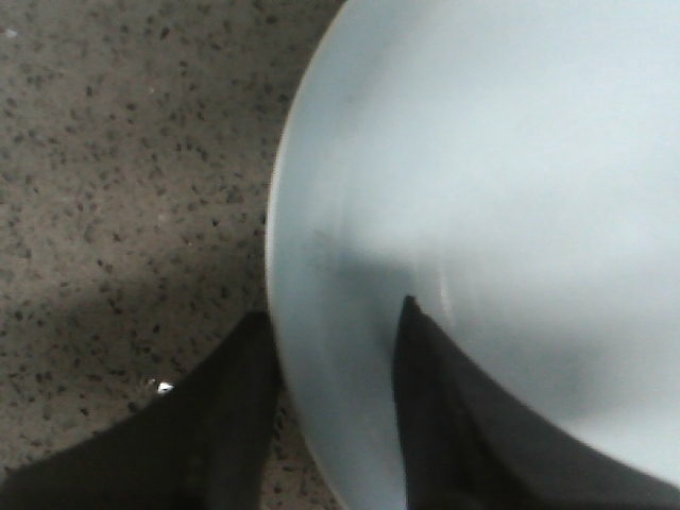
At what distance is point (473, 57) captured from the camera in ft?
0.41

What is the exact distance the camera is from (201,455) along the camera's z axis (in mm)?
66

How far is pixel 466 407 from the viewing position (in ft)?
0.26

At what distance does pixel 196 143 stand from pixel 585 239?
99 millimetres

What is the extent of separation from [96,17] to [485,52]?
0.09m

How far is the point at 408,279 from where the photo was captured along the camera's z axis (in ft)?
0.42

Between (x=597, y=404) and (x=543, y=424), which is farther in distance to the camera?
(x=597, y=404)

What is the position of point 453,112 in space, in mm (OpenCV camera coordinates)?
(27, -29, 127)

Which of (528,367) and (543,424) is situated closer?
(543,424)

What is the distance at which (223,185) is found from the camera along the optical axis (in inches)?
4.98

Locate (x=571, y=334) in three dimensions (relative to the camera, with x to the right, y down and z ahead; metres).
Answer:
(0.058, 0.026, 0.132)

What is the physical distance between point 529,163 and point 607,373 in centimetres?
5.6

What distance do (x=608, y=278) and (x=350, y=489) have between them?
82 millimetres

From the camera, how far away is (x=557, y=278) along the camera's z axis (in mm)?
131

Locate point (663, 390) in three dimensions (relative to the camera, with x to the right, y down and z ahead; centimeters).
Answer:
(8.1, 4.0, 13.2)

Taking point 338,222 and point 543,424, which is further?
point 338,222

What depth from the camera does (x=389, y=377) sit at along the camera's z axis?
129 mm

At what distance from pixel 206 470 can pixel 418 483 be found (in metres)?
0.05

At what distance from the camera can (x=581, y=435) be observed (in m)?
0.13

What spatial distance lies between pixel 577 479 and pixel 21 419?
0.12m

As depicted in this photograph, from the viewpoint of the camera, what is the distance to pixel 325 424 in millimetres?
126
